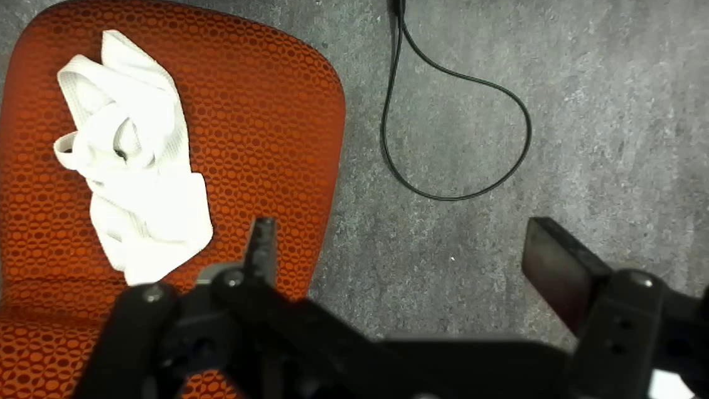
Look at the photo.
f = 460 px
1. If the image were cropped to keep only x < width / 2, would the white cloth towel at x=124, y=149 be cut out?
no
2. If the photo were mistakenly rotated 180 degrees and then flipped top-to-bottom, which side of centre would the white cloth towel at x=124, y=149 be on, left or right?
right
